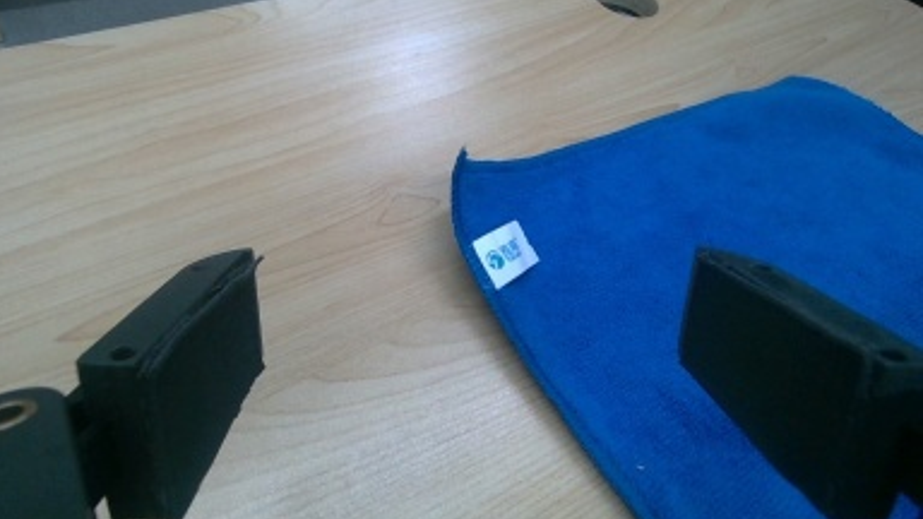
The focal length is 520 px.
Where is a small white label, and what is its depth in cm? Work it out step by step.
Pixel: (505, 253)
Edges: (494, 232), (517, 274)
Span in pixels = √((517 − 494)² + (274 − 232)²) = 48 px
True span ≈ 1.9 cm
Distance = focal length × true span / span in pixels = 520 × 1.9 / 48 = 20.6 cm
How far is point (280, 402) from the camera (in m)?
0.178
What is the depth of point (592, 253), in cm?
23.0
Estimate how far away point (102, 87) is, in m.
0.260
